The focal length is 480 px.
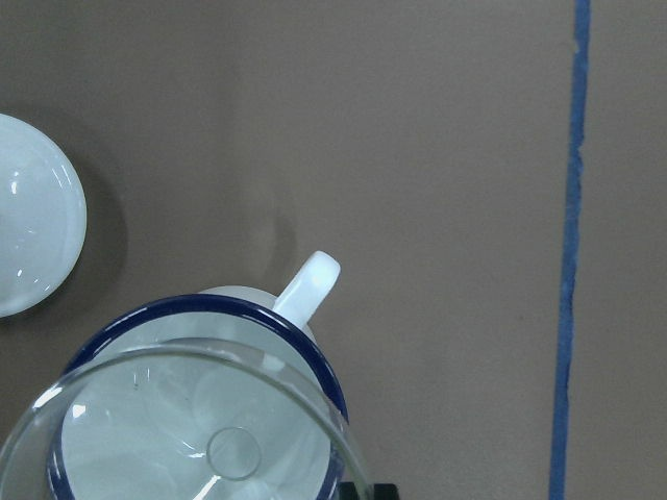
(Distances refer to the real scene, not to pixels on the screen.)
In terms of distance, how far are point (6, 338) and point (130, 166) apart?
0.12m

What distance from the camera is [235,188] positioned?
269 mm

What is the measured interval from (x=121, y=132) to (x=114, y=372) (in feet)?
0.48

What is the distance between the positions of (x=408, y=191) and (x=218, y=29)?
0.14 metres

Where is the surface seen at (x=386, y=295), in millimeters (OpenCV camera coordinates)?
(30, 24, 277)

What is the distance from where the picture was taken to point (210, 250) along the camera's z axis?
270mm

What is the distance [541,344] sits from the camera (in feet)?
0.93

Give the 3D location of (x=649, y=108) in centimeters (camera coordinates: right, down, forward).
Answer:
(18.5, -8.5, 28.3)

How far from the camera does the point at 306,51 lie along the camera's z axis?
0.27 meters

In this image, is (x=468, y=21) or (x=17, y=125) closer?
(x=17, y=125)

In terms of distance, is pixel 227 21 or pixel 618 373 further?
pixel 618 373

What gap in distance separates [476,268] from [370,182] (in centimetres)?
7.9

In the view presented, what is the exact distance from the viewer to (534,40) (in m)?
0.28

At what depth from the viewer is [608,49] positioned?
11.03 inches

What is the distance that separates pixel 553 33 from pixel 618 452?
0.821 feet

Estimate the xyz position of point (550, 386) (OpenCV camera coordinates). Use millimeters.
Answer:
(128, 79, 286)

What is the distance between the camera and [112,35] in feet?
0.86

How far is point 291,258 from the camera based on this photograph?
0.27m

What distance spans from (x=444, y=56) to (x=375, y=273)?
12.9cm

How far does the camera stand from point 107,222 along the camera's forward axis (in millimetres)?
266
